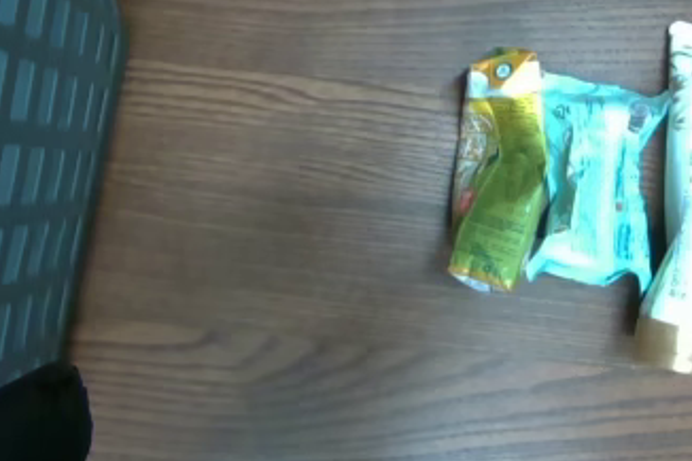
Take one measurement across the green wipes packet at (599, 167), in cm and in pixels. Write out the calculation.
Physical span: about 12.1 cm
Edges: (589, 284), (607, 85)
Span in pixels = sqrt((607 - 589)^2 + (284 - 85)^2) = 200 px
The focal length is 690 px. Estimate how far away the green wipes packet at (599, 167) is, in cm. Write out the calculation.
Distance from the camera = focal length * physical span / span in pixels = 690 * 12.1 / 200 = 41.7 cm
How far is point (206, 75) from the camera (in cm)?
43.5
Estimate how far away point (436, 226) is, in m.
0.43
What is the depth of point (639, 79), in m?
0.44
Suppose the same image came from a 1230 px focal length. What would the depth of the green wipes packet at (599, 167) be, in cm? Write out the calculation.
Distance from the camera = focal length * physical span / span in pixels = 1230 * 12.1 / 200 = 74.4 cm
